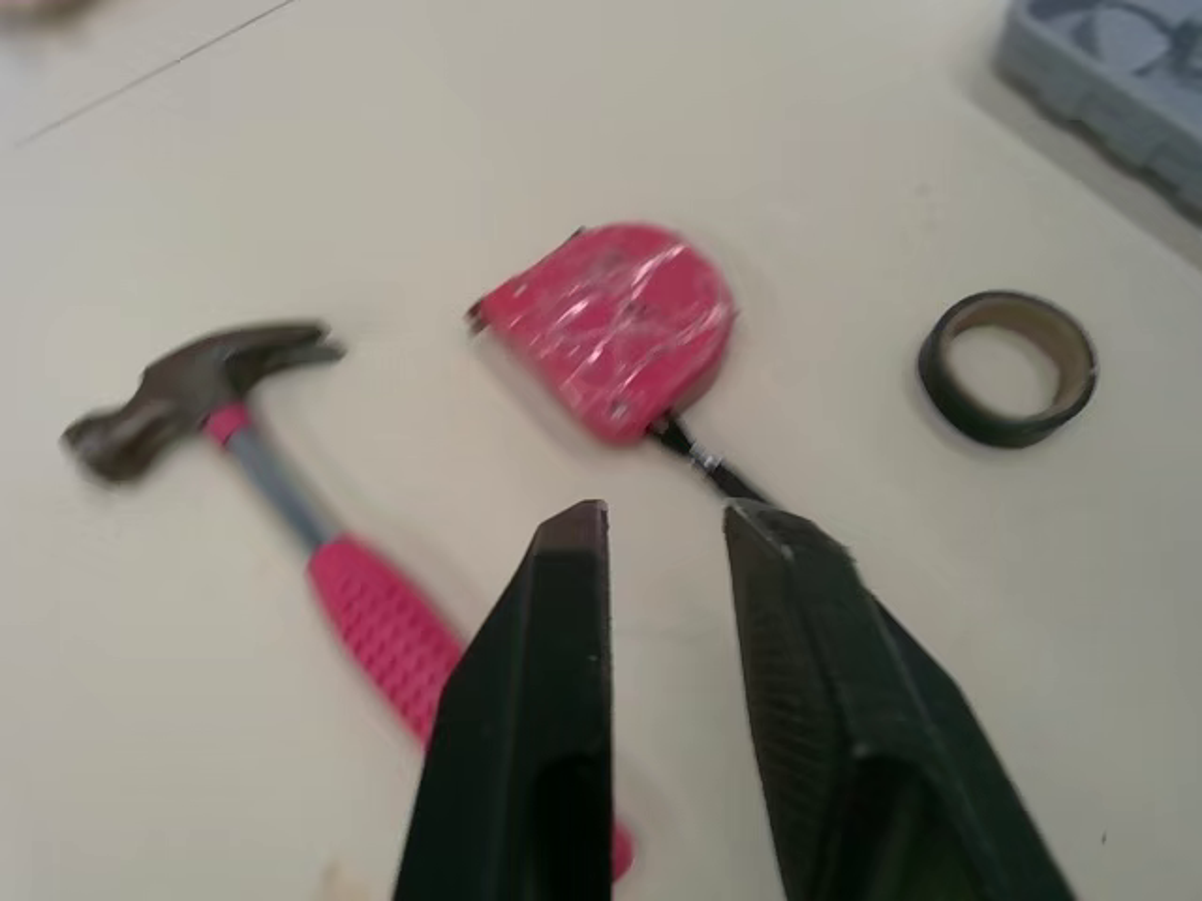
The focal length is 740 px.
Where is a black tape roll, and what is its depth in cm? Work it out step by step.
Location: (1011, 310)
Endpoints: (950, 309), (1063, 422)
Span in pixels = sqrt((1063 - 950)**2 + (422 - 309)**2) = 160 px
Physical span ~ 4.1 cm
Depth = focal length * physical span / span in pixels = 740 * 4.1 / 160 = 19.0 cm
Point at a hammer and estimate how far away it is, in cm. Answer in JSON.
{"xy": [194, 389], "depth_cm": 20.6}
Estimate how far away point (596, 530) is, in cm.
7.8
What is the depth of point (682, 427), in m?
0.20
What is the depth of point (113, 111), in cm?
27.0
